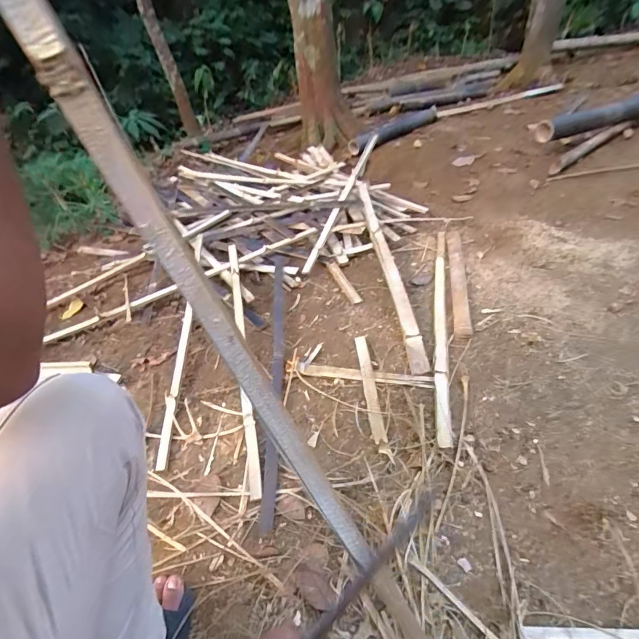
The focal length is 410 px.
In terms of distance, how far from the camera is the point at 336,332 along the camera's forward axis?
107.6 centimetres

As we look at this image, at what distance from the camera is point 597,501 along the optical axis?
65.2 centimetres

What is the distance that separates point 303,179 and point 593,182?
3.666 ft

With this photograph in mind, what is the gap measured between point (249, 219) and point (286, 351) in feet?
2.321

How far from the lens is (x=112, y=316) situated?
1185mm

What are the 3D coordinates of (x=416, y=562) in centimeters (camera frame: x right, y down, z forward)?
(14.6, 36.7, 57.7)

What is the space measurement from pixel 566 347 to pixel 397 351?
1.257 ft

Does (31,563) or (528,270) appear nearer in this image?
(31,563)

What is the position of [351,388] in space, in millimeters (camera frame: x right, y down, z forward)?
(71, 158, 907)

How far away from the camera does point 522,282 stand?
1151 millimetres

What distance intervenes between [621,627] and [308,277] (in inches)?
41.57

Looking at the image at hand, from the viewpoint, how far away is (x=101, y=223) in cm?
192.9

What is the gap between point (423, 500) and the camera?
675 mm

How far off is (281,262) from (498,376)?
0.786 m

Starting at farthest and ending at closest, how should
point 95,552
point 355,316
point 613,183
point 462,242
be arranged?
point 613,183 > point 462,242 > point 355,316 > point 95,552

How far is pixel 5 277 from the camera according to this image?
289 mm

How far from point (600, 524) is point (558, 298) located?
2.006ft

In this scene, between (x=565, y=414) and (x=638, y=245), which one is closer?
(x=565, y=414)

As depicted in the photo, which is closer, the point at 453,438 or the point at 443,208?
the point at 453,438

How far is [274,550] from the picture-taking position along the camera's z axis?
24.96 inches

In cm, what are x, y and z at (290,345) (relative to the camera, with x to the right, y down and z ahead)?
(-7.5, 7.2, 106.2)

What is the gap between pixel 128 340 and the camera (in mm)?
1149

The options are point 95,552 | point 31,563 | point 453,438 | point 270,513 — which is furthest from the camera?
point 453,438
